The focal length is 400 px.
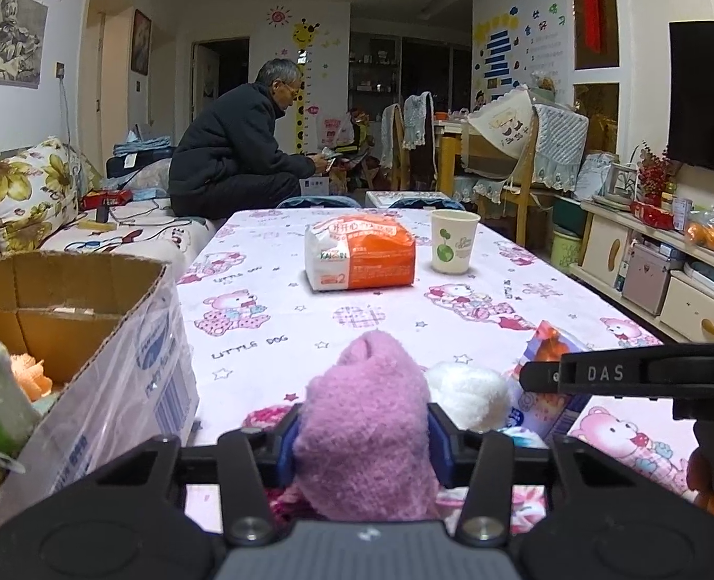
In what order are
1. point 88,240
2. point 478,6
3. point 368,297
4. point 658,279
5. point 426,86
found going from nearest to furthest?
1. point 368,297
2. point 88,240
3. point 658,279
4. point 478,6
5. point 426,86

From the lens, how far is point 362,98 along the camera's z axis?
4.247m

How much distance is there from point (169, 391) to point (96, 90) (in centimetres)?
300.2

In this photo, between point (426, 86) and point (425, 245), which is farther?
point (426, 86)

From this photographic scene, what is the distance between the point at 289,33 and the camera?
11.187 feet

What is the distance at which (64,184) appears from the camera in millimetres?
1080

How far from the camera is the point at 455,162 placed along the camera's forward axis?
2.031 metres

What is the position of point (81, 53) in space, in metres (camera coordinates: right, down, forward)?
(-1.539, -1.363, 1.507)

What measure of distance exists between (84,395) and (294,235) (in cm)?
56.8

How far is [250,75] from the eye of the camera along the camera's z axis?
3.567 m

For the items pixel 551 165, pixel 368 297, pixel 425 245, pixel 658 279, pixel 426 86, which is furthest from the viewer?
pixel 426 86

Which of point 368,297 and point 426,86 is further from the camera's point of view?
point 426,86

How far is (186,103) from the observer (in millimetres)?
3526

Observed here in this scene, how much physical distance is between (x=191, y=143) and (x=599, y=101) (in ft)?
6.260

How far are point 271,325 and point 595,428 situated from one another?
0.906 feet

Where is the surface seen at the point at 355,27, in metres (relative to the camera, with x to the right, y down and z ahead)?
(-0.033, -3.009, 3.809)

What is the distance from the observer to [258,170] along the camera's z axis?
1.298 metres

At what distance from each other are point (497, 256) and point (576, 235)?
1.334 metres

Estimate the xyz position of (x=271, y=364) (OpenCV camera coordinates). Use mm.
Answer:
(-64, 55, 288)

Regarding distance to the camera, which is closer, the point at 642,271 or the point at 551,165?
the point at 642,271

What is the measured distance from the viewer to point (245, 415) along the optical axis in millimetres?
230

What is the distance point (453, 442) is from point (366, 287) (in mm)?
338

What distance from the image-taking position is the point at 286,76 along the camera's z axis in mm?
1333
